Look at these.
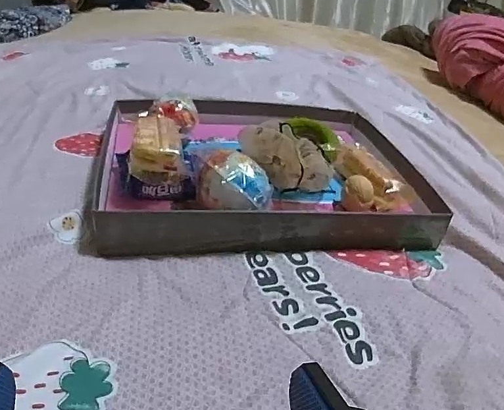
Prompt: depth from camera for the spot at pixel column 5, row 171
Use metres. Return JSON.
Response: {"answer_m": 0.335}

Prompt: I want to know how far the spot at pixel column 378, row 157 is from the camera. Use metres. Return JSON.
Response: {"answer_m": 0.459}

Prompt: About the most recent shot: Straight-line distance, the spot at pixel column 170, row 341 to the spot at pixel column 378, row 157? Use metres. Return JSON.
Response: {"answer_m": 0.338}

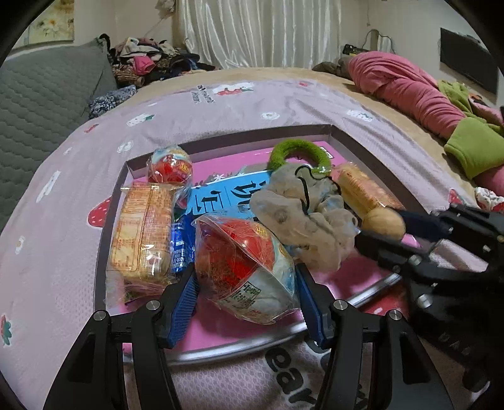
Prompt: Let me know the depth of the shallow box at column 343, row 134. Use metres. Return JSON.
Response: {"answer_m": 0.244}

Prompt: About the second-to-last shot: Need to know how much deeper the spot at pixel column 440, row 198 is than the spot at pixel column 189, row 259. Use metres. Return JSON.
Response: {"answer_m": 0.073}

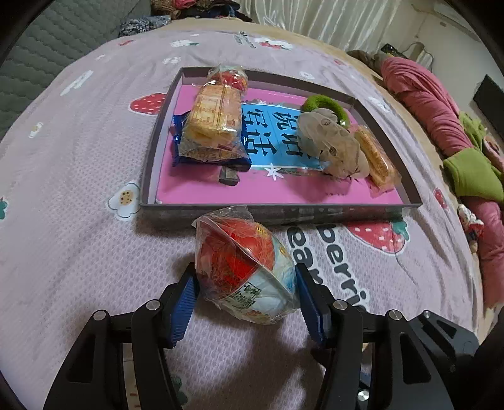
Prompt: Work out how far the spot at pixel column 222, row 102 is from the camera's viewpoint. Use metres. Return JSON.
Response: {"answer_m": 0.141}

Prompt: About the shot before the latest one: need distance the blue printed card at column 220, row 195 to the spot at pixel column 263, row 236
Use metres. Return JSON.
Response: {"answer_m": 0.115}

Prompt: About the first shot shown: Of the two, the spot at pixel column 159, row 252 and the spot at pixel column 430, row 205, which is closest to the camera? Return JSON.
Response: {"answer": "spot at pixel column 159, row 252"}

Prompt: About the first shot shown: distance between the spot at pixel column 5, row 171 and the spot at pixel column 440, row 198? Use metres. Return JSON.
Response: {"answer_m": 0.412}

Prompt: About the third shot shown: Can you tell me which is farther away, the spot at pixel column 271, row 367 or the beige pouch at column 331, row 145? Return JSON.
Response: {"answer": "beige pouch at column 331, row 145"}

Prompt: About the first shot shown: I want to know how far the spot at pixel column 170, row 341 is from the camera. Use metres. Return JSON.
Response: {"answer_m": 0.214}

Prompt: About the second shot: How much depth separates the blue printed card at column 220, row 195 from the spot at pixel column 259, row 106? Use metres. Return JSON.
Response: {"answer_m": 0.165}

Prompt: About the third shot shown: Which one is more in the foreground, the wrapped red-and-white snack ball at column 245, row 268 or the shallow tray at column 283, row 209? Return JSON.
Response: {"answer": "wrapped red-and-white snack ball"}

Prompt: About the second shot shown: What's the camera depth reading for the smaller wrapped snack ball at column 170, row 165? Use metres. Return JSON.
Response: {"answer_m": 0.168}

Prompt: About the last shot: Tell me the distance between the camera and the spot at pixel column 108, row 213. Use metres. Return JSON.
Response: {"answer_m": 0.127}

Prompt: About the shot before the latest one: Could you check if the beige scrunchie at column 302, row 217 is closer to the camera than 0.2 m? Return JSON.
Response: {"answer": true}

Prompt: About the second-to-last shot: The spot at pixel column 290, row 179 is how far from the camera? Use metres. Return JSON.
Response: {"answer_m": 0.138}

